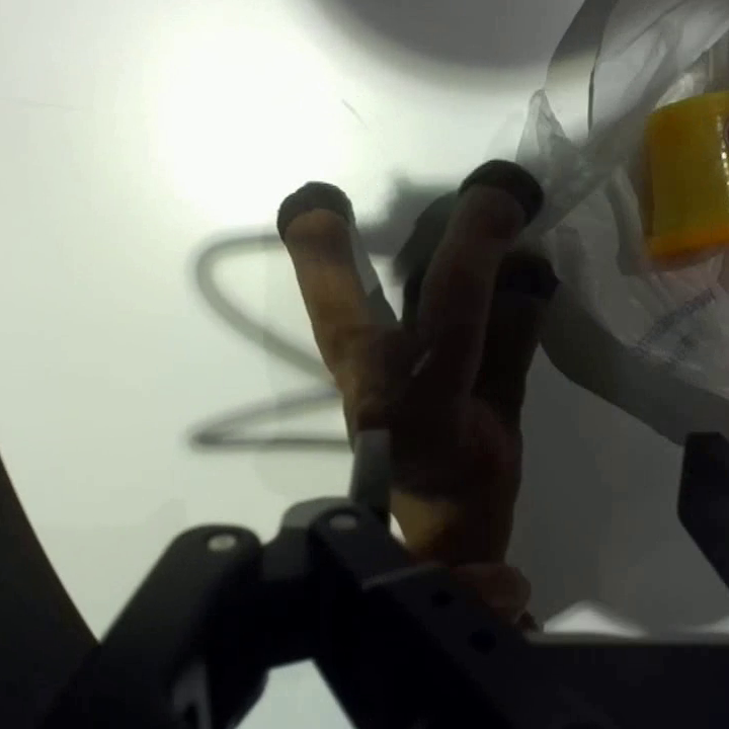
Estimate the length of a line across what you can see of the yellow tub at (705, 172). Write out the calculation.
Real size ≈ 5.9 cm
Edge pixels: (681, 99), (717, 248)
Size in pixels = sqrt((717 - 681)^2 + (248 - 99)^2) = 153 px
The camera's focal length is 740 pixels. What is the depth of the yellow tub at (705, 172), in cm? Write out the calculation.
Distance = focal length * real size / size in pixels = 740 * 5.9 / 153 = 28.5 cm
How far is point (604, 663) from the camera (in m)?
0.092
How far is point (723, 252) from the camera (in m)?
0.314
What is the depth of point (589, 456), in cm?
36.0
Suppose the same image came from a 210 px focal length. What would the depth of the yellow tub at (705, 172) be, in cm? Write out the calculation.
Distance = focal length * real size / size in pixels = 210 * 5.9 / 153 = 8.1 cm
